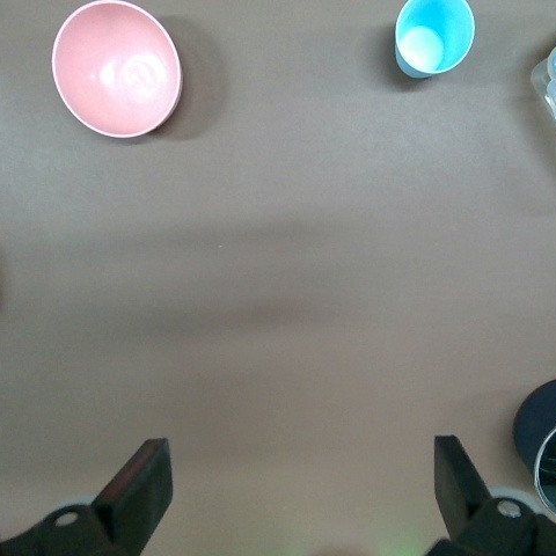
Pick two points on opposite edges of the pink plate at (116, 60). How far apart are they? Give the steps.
Real span ≈ 13.6 cm
Edge pixels: (72, 113), (160, 25)
Apparent span = √((160 - 72)² + (113 - 25)²) = 124 px
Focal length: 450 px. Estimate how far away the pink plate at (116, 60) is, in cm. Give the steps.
Distance from the camera = focal length · real span / apparent span = 450 · 13.6 / 124 = 49.4 cm
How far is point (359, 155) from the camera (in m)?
0.54
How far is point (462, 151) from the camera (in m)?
0.54
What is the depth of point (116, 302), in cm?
58.9
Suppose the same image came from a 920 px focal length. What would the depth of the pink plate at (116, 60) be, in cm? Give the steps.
Distance from the camera = focal length · real span / apparent span = 920 · 13.6 / 124 = 100.9 cm
